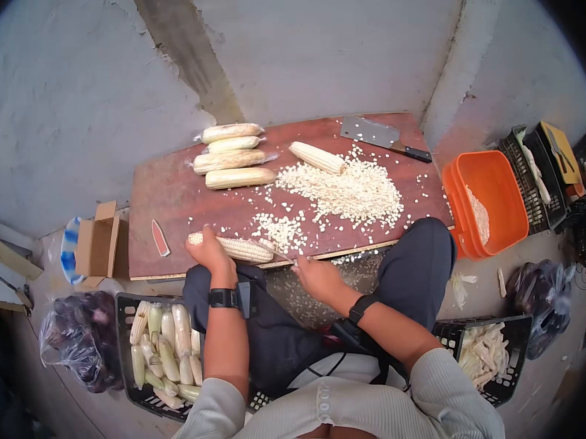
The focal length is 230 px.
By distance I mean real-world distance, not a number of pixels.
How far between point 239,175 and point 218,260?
238mm

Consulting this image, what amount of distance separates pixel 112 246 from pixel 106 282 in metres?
0.315

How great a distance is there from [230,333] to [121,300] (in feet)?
1.765

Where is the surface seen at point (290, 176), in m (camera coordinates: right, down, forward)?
(-0.006, -0.113, 0.580)

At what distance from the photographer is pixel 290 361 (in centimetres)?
41.2

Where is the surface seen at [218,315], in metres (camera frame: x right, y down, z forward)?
(-0.131, 0.173, 0.359)

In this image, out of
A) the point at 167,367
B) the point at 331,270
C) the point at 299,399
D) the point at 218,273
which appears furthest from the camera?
the point at 167,367

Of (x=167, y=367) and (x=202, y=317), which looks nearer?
(x=202, y=317)

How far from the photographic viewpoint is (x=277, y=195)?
22.65 inches

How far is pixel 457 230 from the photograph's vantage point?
0.525 m

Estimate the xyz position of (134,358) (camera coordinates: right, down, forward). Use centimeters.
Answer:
(-55.4, 50.7, 53.4)

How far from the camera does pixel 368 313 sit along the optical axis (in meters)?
0.369

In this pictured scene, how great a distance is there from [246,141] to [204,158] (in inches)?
4.90

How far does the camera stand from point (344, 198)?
1.773 ft

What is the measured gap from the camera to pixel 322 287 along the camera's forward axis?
433mm

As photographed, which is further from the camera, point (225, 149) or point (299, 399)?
point (225, 149)

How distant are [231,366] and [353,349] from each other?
0.238 m

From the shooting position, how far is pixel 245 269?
19.90 inches

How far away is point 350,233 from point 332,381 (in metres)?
0.348

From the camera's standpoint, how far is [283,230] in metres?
0.549

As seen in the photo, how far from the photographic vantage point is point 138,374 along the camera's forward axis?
20.27 inches

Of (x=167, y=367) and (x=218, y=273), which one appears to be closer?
(x=218, y=273)

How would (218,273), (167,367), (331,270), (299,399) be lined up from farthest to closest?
1. (167,367)
2. (331,270)
3. (218,273)
4. (299,399)
